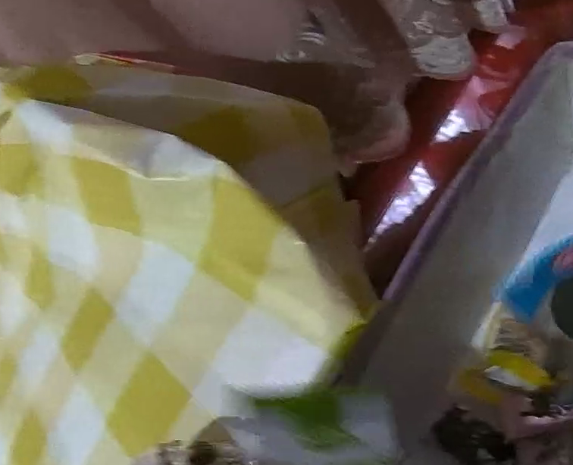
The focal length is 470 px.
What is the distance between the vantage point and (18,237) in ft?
1.288

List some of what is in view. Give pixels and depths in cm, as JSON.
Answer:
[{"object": "yellow checked cloth", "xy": [56, 310], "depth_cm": 35.4}]

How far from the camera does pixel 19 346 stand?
37.4 cm

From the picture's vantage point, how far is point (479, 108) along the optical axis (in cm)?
106.4

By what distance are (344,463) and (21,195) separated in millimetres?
355

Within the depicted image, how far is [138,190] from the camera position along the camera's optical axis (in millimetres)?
287

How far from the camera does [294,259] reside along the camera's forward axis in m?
0.220

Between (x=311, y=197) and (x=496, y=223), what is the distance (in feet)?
0.762

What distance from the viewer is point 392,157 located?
3.379 ft

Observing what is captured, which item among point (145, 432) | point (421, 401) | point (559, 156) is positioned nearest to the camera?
point (145, 432)

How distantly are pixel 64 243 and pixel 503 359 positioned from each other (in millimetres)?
330

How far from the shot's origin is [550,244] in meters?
0.283

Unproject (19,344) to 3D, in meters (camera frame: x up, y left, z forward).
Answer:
(-0.088, 0.250, 0.375)

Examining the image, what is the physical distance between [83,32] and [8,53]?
10.5 centimetres

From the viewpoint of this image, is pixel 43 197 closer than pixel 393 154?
Yes

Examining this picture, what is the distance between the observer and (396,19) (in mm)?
878

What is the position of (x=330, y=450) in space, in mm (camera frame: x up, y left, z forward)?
(-53, -11, 105)

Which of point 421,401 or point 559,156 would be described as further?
point 559,156
